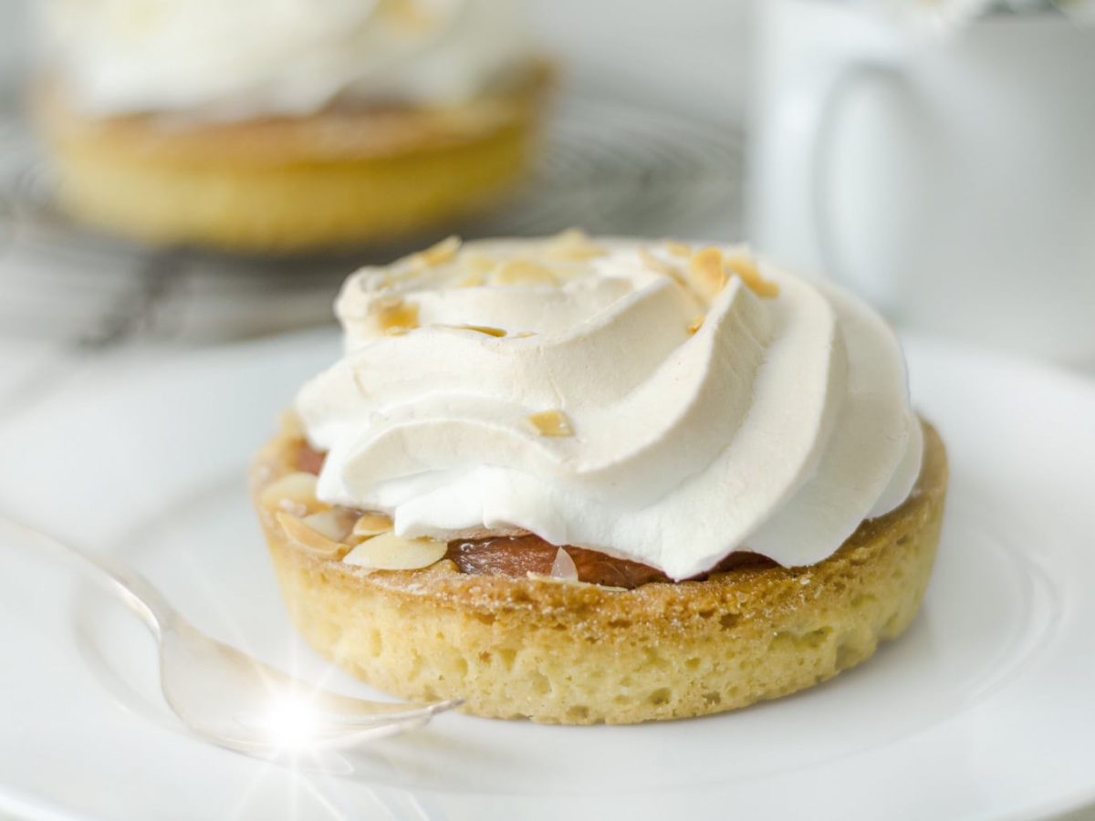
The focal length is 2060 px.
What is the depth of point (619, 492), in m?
0.282
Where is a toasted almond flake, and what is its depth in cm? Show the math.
Pixel: (396, 553)
Edges: (343, 558), (447, 549)
Apparent size = √((447 − 343)² + (558 − 549)²) = 104 px
Physical size ≈ 1.5 cm
Depth = focal length × physical size ÷ apparent size = 2060 × 1.5 ÷ 104 = 29.7 cm
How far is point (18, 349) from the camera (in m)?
0.489
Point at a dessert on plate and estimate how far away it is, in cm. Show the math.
Pixel: (602, 483)
Edges: (252, 483), (942, 477)
Apparent size = √((942 − 252)² + (483 − 477)²) = 690 px
Physical size ≈ 9.8 cm
Depth = focal length × physical size ÷ apparent size = 2060 × 9.8 ÷ 690 = 29.3 cm
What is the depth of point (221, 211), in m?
0.505
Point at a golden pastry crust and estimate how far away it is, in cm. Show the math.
Pixel: (613, 625)
Edges: (301, 630), (914, 608)
Apparent size = √((914 − 301)² + (630 − 608)²) = 613 px
Physical size ≈ 8.7 cm
Depth = focal length × physical size ÷ apparent size = 2060 × 8.7 ÷ 613 = 29.2 cm
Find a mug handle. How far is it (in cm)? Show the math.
Pixel: (825, 162)
Edges: (822, 269), (850, 66)
Apparent size = √((850 − 822)² + (269 − 66)²) = 205 px
Physical size ≈ 4.3 cm
Depth = focal length × physical size ÷ apparent size = 2060 × 4.3 ÷ 205 = 43.2 cm
